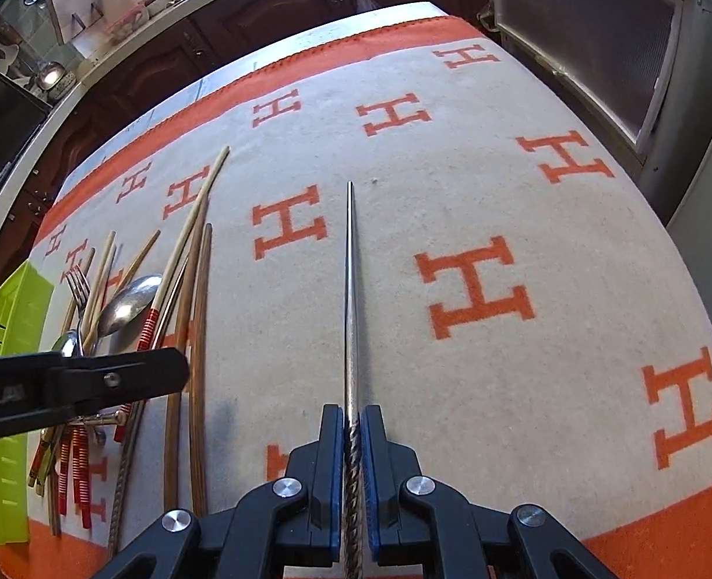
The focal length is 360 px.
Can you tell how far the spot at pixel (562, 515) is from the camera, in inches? About 4.0 in
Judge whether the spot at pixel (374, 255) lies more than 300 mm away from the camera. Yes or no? No
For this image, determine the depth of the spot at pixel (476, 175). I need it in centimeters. About 18.8 cm
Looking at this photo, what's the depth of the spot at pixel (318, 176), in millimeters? About 223 mm
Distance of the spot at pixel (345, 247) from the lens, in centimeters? About 18.9 cm
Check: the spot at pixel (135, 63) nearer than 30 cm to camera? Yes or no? No
